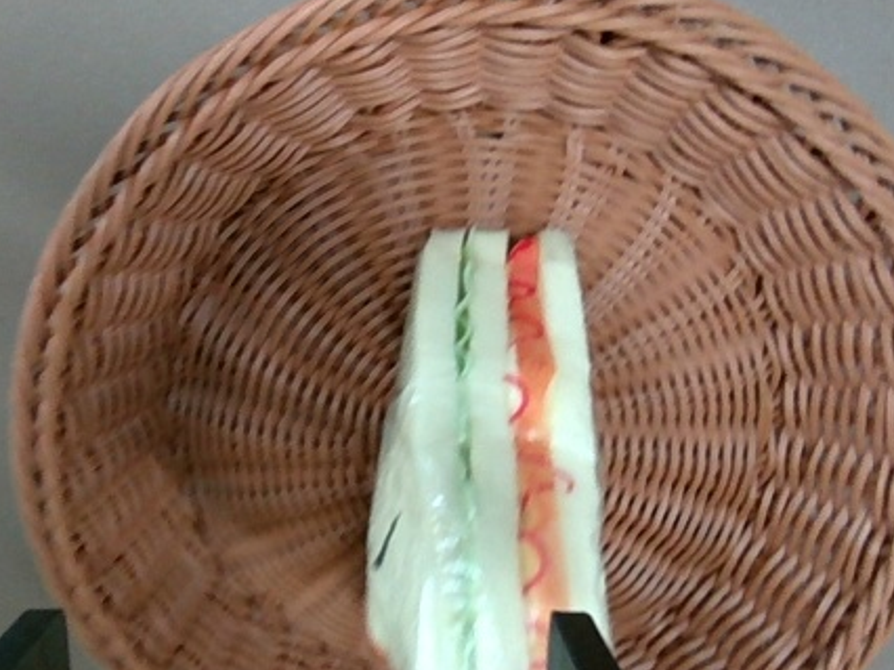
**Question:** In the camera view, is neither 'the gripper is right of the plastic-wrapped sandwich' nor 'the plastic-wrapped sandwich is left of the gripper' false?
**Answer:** No.

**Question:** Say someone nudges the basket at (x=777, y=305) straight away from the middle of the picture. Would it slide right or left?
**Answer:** Right.

